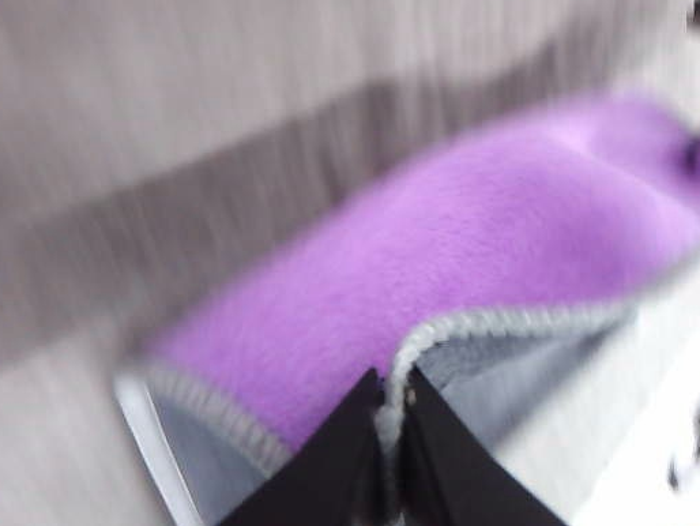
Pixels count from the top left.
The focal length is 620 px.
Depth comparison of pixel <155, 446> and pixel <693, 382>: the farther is pixel <693, 382>.
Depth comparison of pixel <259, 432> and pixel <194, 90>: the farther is pixel <194, 90>.
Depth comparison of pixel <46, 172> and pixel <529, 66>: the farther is pixel <529, 66>.
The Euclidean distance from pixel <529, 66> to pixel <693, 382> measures 37 centimeters.
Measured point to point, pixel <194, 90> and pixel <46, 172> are 3 centimeters apart.
